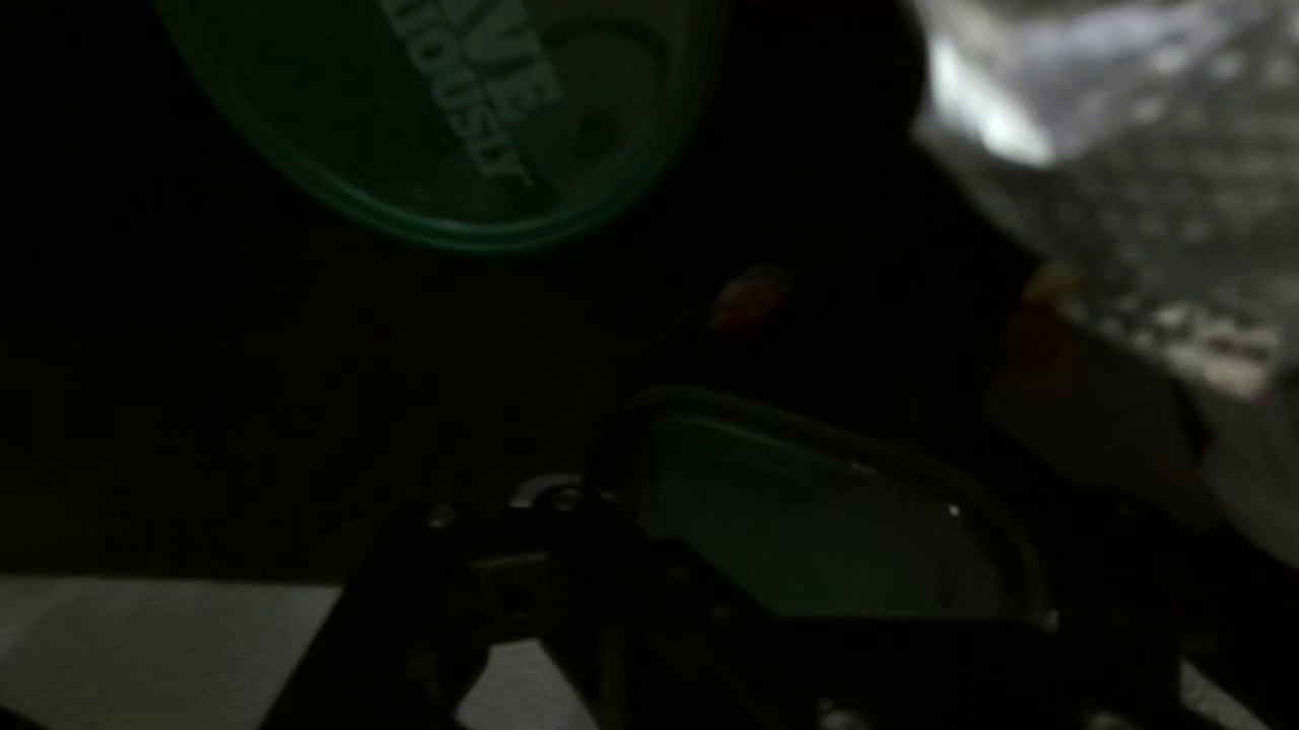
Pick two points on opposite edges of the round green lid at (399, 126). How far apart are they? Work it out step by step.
Actual span: about 7.7 cm
Opposite edges: (233, 126), (693, 126)
Apparent span = 693 - 233 = 460 px
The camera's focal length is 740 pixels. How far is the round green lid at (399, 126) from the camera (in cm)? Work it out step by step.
Distance from the camera = focal length * actual span / apparent span = 740 * 7.7 / 460 = 12.4 cm
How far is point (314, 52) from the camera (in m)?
0.118
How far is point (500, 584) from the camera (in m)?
0.113
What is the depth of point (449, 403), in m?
0.168
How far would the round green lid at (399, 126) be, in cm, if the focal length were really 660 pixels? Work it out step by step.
Distance from the camera = focal length * actual span / apparent span = 660 * 7.7 / 460 = 11.0 cm
